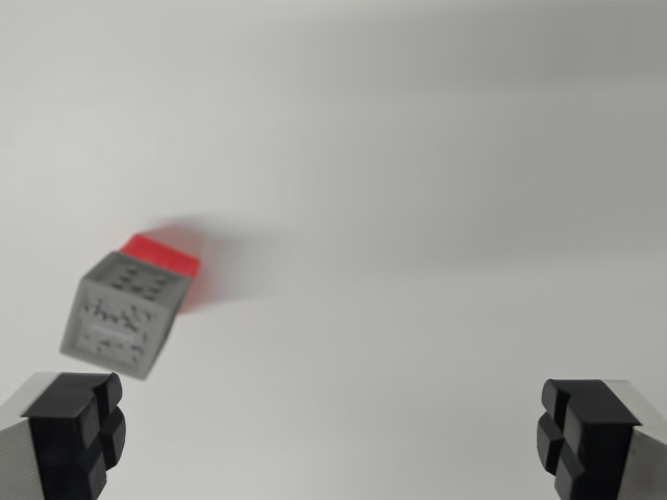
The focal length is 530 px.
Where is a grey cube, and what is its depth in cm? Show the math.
Position in the image: (123, 314)
Edge pixels: (105, 367), (142, 261)
Size in the image = √((142 - 105)² + (367 - 261)²) = 112 px
Actual size ≈ 7.3 cm
Depth = focal length × actual size / size in the image = 530 × 7.3 / 112 = 34.5 cm
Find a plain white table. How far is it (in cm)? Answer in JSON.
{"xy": [438, 207], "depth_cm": 42.0}
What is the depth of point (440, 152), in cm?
40.7
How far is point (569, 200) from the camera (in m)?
0.422
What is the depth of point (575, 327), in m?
0.457
